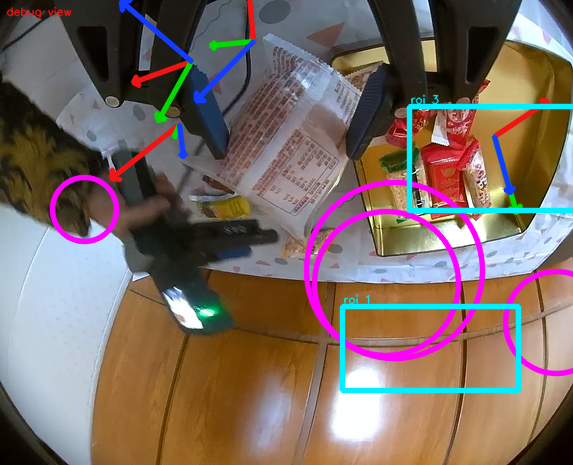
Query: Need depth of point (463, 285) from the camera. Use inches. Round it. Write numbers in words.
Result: Eighteen inches
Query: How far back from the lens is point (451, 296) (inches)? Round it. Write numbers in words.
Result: Eighteen inches
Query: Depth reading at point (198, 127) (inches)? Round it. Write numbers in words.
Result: Three inches
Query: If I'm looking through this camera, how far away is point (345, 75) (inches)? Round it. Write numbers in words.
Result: Six inches
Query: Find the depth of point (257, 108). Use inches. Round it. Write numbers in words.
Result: Four inches
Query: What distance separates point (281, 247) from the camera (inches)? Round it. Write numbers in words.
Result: Eighteen inches
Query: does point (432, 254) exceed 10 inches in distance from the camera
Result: Yes
